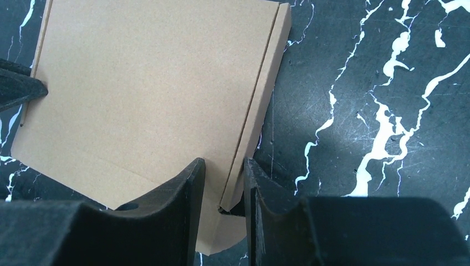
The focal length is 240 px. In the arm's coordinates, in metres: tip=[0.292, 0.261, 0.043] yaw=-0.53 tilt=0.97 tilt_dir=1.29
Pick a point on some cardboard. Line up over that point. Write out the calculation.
Cardboard: pixel (156, 70)
Spot straight below the gripper: (222, 163)
Gap right in the picture ≈ -0.047 m
Gap up in the picture ≈ 0.063 m
Picture right, in the arm's axes = (cos(yaw), sin(yaw)) = (cos(-0.53), sin(-0.53)) = (0.863, -0.506)
Picture up, in the arm's axes = (-sin(yaw), cos(yaw)) = (0.506, 0.863)
Move = gap right × picture right + gap up × picture up = -0.047 × (0.863, -0.506) + 0.063 × (0.506, 0.863) = (-0.009, 0.078) m
Target = tip + move = (0.292, 0.261) + (-0.009, 0.078) = (0.283, 0.339) m
Distance to move = √((-0.009)² + 0.078²) = 0.079 m
Lined up before the move (within 0.02 m)? 0.079 ≥ 0.02, so no
